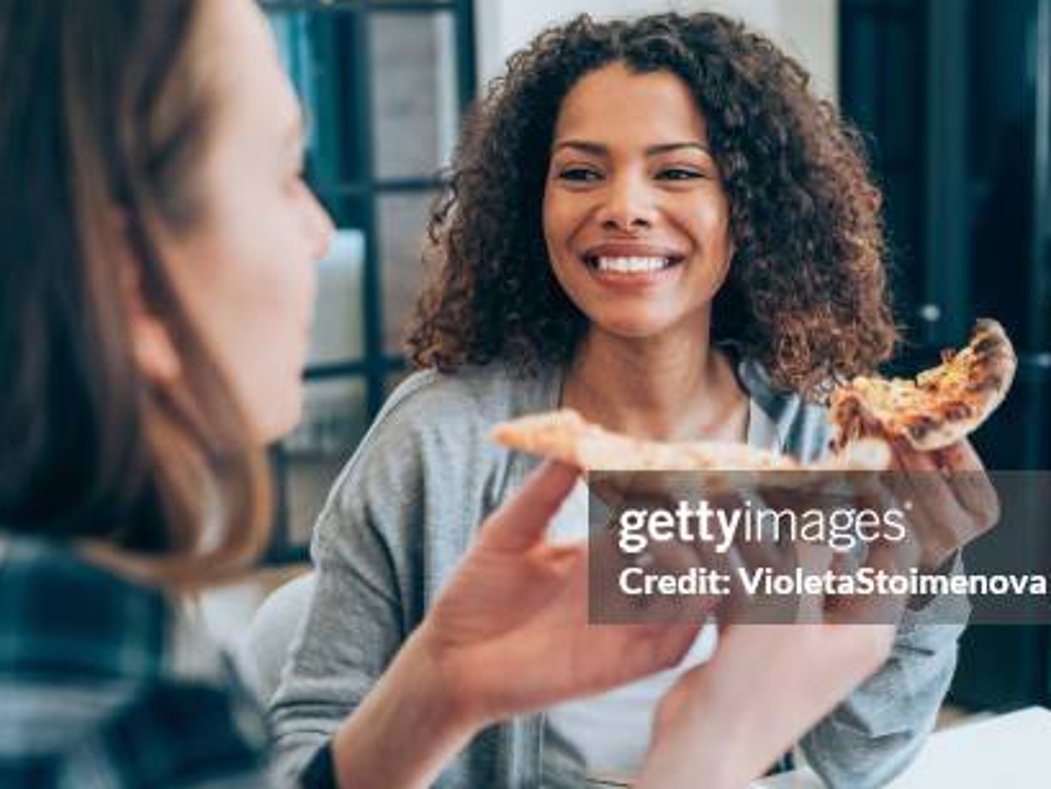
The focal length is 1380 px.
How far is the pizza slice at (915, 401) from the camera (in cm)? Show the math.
Endpoints: (831, 443), (1017, 359)
Actual size ≈ 13.5 cm
Apparent size = √((1017 - 831)² + (443 - 359)²) = 204 px
Distance from the camera = focal length · actual size / apparent size = 1380 · 13.5 / 204 = 91.3 cm
